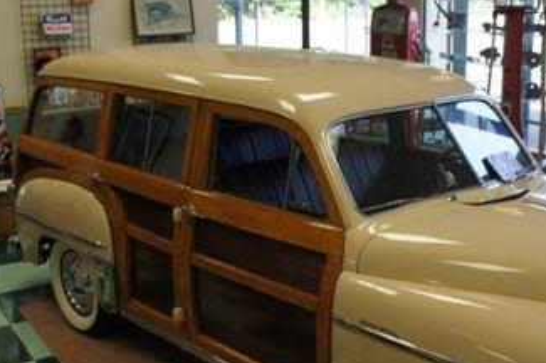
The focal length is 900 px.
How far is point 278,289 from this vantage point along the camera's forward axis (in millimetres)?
3742

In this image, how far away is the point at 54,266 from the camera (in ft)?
18.0

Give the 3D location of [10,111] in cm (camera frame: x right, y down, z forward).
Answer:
(-214, -56, 774)

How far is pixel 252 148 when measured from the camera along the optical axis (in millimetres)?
4153

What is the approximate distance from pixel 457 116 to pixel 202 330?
1553 millimetres

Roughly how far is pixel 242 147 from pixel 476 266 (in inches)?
53.4

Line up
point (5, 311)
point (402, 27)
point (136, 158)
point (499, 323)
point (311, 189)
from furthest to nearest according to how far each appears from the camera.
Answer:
point (402, 27) → point (5, 311) → point (136, 158) → point (311, 189) → point (499, 323)

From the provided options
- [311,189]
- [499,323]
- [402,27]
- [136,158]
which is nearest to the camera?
[499,323]

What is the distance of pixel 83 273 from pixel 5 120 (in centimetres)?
289

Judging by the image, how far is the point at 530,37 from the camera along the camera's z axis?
6765 millimetres

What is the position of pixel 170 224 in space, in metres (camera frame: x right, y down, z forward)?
(-0.48, 0.21, 4.37)

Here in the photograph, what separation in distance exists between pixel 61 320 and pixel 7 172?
7.62 feet

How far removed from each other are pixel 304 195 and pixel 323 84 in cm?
53

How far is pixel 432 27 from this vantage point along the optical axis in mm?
9229

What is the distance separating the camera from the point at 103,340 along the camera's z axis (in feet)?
17.0

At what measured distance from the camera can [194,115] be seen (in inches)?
168

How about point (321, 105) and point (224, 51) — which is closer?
point (321, 105)

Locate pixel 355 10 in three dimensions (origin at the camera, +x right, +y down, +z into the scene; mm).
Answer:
(863, -1770, 9485)

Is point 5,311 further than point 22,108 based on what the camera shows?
No

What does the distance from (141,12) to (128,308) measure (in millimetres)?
4045

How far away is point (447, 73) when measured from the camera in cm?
442

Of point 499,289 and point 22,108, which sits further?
point 22,108

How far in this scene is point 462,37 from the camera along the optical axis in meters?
8.75
